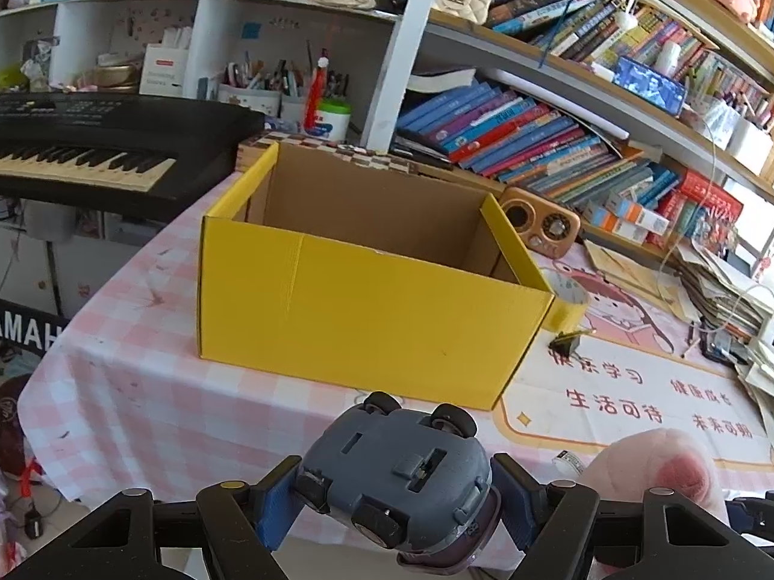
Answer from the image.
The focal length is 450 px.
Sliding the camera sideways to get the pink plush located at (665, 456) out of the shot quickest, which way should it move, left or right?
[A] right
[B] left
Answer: [B]
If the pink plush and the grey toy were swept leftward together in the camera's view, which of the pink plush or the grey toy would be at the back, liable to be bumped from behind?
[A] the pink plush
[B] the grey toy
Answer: [A]
